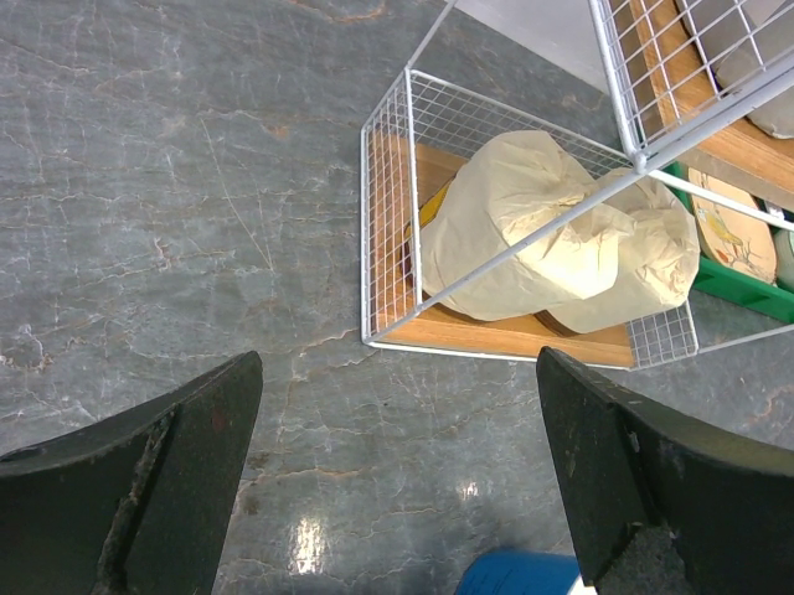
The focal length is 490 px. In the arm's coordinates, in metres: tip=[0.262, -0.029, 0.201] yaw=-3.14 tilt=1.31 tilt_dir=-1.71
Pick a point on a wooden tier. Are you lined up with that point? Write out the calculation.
Wooden tier: pixel (439, 327)
Spot straight below the gripper: (259, 434)
Error right in the image ≈ 0.129 m
Error up in the image ≈ 0.089 m
Image right, in the arm's axes = (cos(yaw), sin(yaw)) = (cos(-3.14), sin(-3.14)) = (-1.000, -0.002)
Image up, in the arm's axes = (-sin(yaw), cos(yaw)) = (0.002, -1.000)
Move = error right * image right + error up * image up = 0.129 * (-1.000, -0.002) + 0.089 * (0.002, -1.000) = (-0.129, -0.089) m
New position = tip + move = (0.262, -0.029) + (-0.129, -0.089) = (0.133, -0.118) m
Length of the move = sqrt((-0.129)^2 + (-0.089)^2) = 0.157 m
Lined up (within 0.02 m)? 0.157 >= 0.02, so no
